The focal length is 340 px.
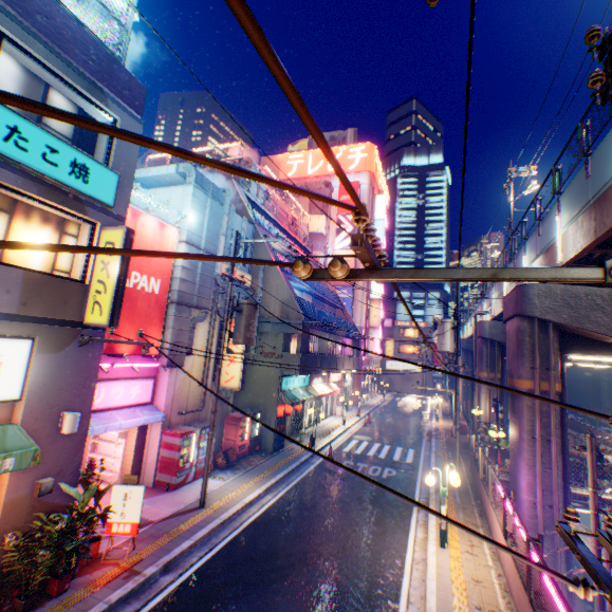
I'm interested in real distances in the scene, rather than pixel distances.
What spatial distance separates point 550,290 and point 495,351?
47.4 ft

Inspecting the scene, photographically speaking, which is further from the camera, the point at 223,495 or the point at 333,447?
the point at 333,447

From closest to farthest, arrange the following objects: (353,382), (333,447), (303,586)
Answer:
(303,586), (333,447), (353,382)

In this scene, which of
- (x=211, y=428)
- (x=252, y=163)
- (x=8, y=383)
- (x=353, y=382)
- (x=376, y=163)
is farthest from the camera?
(x=376, y=163)

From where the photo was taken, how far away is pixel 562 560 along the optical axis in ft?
43.7

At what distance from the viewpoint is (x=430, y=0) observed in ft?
9.99

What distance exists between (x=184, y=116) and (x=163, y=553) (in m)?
76.3

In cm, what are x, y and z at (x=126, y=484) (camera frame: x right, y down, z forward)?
(-475, 470, 925)

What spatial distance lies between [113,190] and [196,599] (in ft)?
33.3

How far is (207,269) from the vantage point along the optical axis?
15.1m

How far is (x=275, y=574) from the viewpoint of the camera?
29.7 feet

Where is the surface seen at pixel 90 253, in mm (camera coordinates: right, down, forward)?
(-1046, -261, 1661)

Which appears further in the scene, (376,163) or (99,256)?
(376,163)

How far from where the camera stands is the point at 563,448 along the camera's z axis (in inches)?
567

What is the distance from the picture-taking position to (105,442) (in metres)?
13.2

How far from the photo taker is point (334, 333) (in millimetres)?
29250

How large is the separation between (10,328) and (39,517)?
14.1 feet

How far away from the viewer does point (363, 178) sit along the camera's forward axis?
4262 centimetres

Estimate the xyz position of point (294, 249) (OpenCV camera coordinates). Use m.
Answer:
(-0.41, -2.05, 12.12)

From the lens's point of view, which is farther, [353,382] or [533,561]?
[353,382]

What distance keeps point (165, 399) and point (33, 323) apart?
7.08 meters

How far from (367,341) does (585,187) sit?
3327cm

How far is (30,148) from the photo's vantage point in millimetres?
7171
